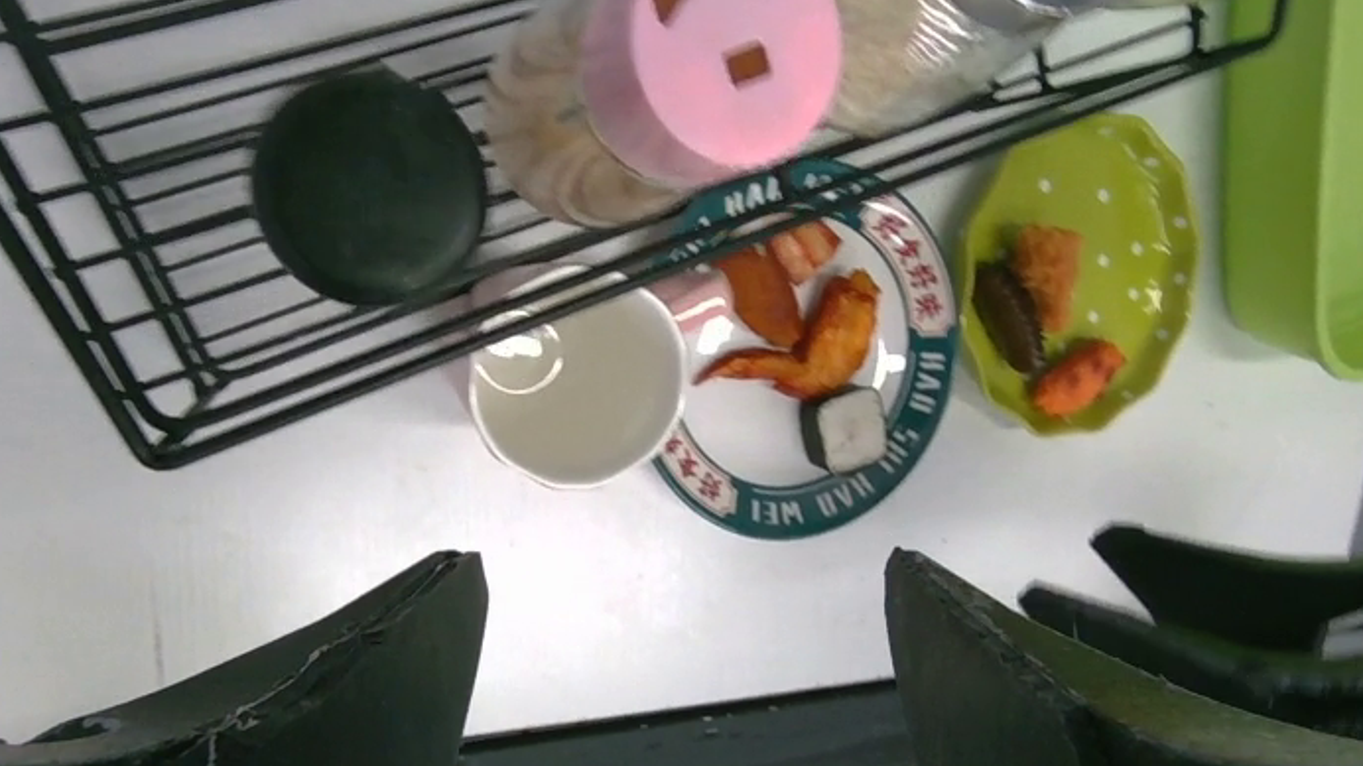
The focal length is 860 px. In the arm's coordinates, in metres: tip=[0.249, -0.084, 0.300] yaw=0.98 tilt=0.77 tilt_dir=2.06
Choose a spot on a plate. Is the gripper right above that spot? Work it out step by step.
Plate: pixel (733, 467)
Where the gripper would land: (485, 420)
Error right in the image: about 0.151 m
Error up in the image: about -0.051 m
Image right, in the arm's axes = (cos(yaw), sin(yaw)) = (cos(0.98), sin(0.98)) = (0.557, 0.830)
Image up, in the arm's axes = (-sin(yaw), cos(yaw)) = (-0.830, 0.557)
Move = error right * image right + error up * image up = 0.151 * (0.557, 0.830) + (-0.051) * (-0.830, 0.557) = (0.126, 0.097) m
Goal = tip + move = (0.249, -0.084) + (0.126, 0.097) = (0.375, 0.013) m
Length of the move = sqrt(0.126^2 + 0.097^2) = 0.159 m
Lined up (within 0.02 m)? 0.159 >= 0.02, so no
